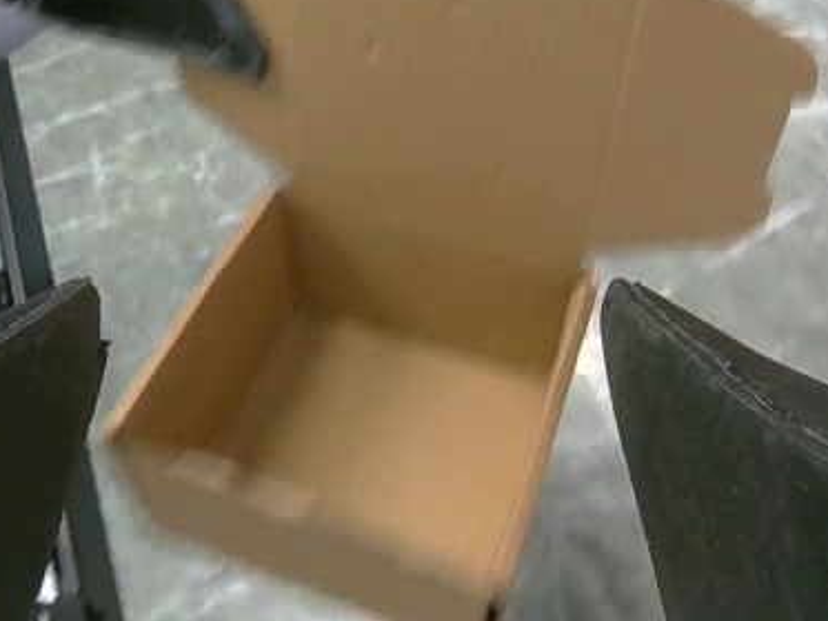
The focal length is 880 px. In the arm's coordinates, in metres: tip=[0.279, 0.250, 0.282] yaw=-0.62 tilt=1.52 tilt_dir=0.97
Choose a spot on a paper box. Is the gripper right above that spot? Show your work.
Paper box: pixel (500, 98)
Going straight down, the gripper lands at: (607, 611)
Offset right in the image ~ 0.018 m (measured in the arm's xy plane; from this camera angle, the point appears left of the landing spot)
Offset up in the image ~ 0.095 m
Image right, in the arm's axes = (cos(yaw), sin(yaw)) = (cos(-0.62), sin(-0.62)) = (0.814, -0.581)
Image up, in the arm's axes = (-sin(yaw), cos(yaw)) = (0.581, 0.814)
Move = offset right * image right + offset up * image up = 0.018 * (0.814, -0.581) + 0.095 * (0.581, 0.814) = (0.070, 0.067) m
New position = tip + move = (0.279, 0.250) + (0.070, 0.067) = (0.349, 0.317) m
Distance to move = sqrt(0.070**2 + 0.067**2) = 0.097 m
Lined up (within 0.02 m)? 0.097 >= 0.02, so no
